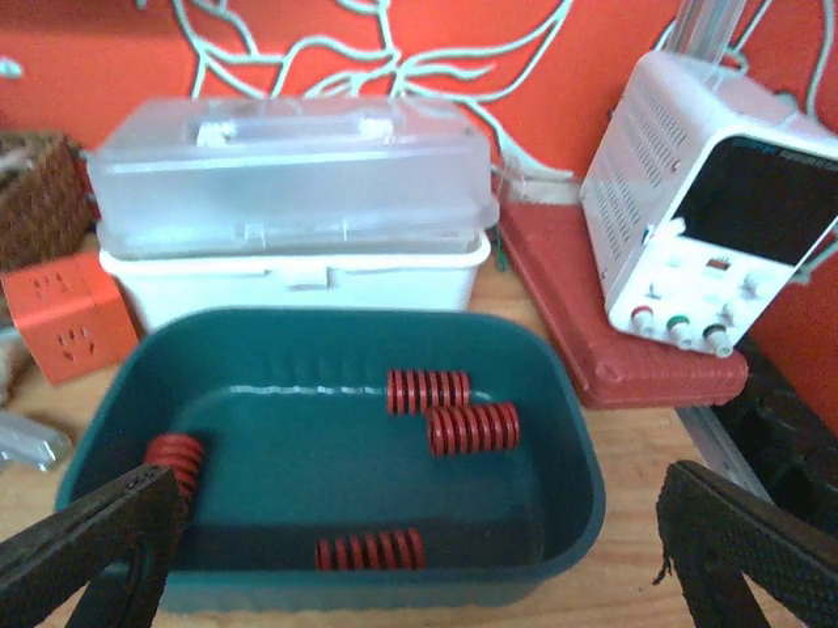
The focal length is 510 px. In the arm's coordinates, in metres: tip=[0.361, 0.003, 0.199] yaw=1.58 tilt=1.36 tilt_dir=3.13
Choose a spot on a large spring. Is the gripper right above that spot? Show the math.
Large spring: at (485, 425)
Going straight down, the gripper lands: below the image
Error right in the image ≈ 0.050 m
Error up in the image ≈ 0.140 m
Image right, in the arm's axes = (cos(yaw), sin(yaw)) = (cos(1.58), sin(1.58)) = (-0.009, 1.000)
Image up, in the arm's axes = (-sin(yaw), cos(yaw)) = (-1.000, -0.009)
Move = error right × image right + error up × image up = 0.050 × (-0.009, 1.000) + 0.140 × (-1.000, -0.009) = (-0.140, 0.049) m
Goal = tip + move = (0.361, 0.003) + (-0.140, 0.049) = (0.221, 0.052) m
Distance to move = √((-0.140)² + 0.049²) = 0.148 m
Lined up (within 0.02 m)? 0.148 ≥ 0.02, so no
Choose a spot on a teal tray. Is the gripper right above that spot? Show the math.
Teal tray: at (278, 389)
Going straight down, the gripper lands: below the image
Error right in the image ≈ -0.083 m
Error up in the image ≈ 0.179 m
Image right, in the arm's axes = (cos(yaw), sin(yaw)) = (cos(1.58), sin(1.58)) = (-0.009, 1.000)
Image up, in the arm's axes = (-sin(yaw), cos(yaw)) = (-1.000, -0.009)
Move = error right × image right + error up × image up = -0.083 × (-0.009, 1.000) + 0.179 × (-1.000, -0.009) = (-0.178, -0.085) m
Goal = tip + move = (0.361, 0.003) + (-0.178, -0.085) = (0.183, -0.082) m
Distance to move = √((-0.178)² + (-0.085)²) = 0.197 m
Lined up (within 0.02 m)? 0.197 ≥ 0.02, so no
